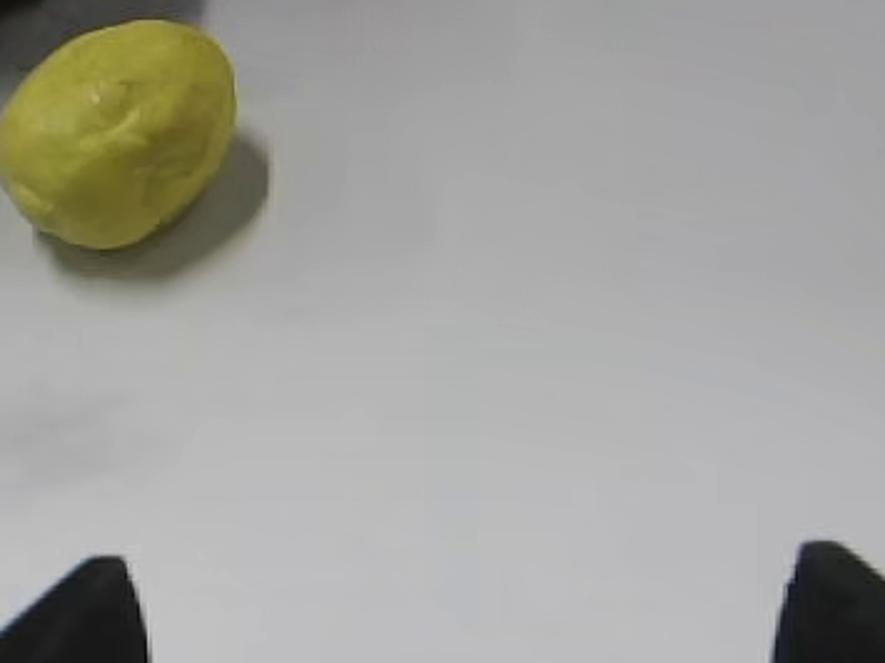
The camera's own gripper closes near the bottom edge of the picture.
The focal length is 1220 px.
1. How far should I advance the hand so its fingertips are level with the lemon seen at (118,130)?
30.6 centimeters
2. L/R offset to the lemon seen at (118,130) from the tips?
left: 11.0 centimeters
